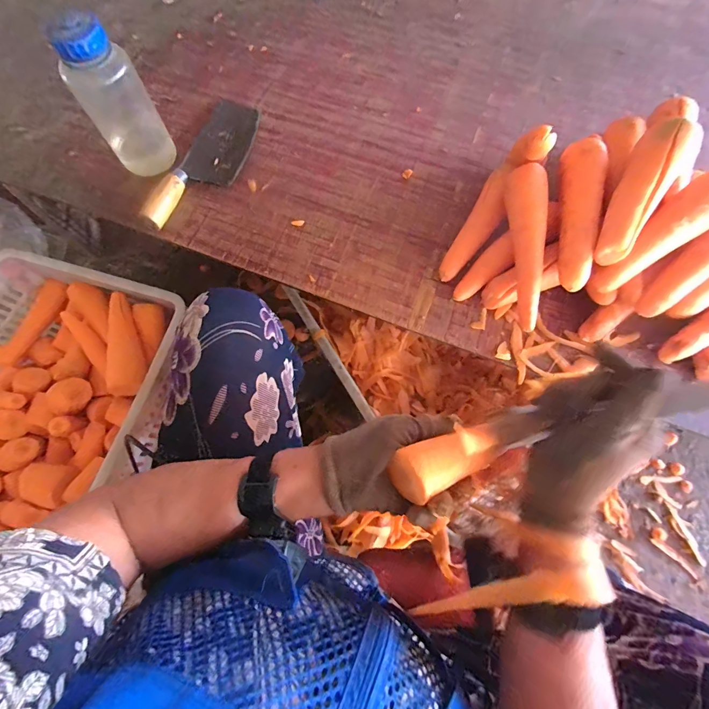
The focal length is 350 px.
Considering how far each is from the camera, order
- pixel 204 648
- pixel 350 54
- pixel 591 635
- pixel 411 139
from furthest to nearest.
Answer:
pixel 350 54
pixel 411 139
pixel 591 635
pixel 204 648

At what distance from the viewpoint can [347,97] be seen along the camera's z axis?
0.594m

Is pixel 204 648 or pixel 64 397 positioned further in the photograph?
pixel 64 397

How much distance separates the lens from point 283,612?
26.7 centimetres

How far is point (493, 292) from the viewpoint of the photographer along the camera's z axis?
45.0cm

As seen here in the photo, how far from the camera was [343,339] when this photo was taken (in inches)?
25.02

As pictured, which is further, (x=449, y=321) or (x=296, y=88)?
(x=296, y=88)

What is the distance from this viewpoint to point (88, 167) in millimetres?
554

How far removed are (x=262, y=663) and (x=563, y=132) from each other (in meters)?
0.773

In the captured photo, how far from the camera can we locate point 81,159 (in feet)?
1.823

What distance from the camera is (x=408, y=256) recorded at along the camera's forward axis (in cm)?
49.6

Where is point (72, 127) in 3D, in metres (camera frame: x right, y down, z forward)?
(-0.470, -0.378, 0.589)

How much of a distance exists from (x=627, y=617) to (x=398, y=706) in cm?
31.4

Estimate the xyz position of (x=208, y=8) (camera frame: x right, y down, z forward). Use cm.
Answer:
(-27.1, -64.0, 65.4)

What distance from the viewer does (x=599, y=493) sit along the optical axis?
0.876 ft

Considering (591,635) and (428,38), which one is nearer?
(591,635)

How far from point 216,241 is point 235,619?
443 millimetres

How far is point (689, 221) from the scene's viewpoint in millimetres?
391

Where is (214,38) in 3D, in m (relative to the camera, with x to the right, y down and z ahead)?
(-0.250, -0.566, 0.633)

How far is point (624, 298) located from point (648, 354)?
85 millimetres

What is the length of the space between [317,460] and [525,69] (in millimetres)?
729

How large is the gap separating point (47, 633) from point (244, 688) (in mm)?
115

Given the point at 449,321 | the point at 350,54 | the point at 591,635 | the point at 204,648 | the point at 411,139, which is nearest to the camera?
the point at 204,648
